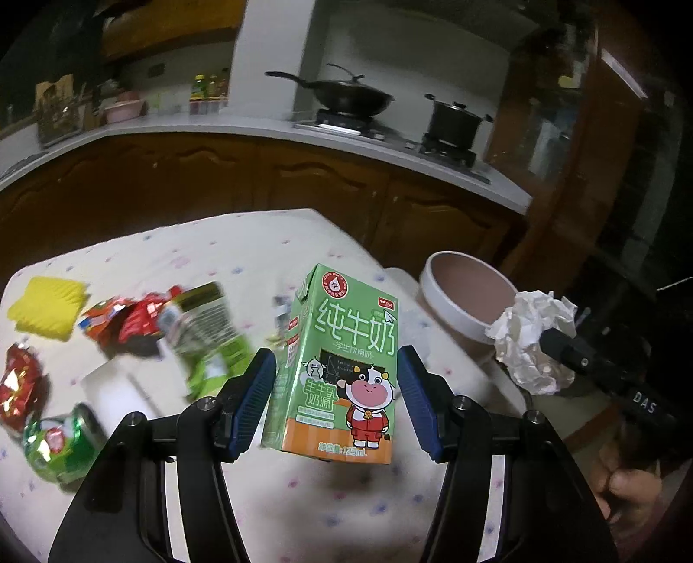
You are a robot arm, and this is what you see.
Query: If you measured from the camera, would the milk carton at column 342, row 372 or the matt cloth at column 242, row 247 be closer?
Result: The milk carton sits closer.
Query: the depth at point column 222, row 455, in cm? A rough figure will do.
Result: 6 centimeters, roughly.
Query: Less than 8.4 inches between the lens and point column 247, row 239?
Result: No
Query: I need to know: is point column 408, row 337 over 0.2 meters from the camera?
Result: Yes
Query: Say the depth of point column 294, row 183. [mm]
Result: The depth is 851 millimeters.
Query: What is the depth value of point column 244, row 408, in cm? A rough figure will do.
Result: Depth: 8 centimeters.
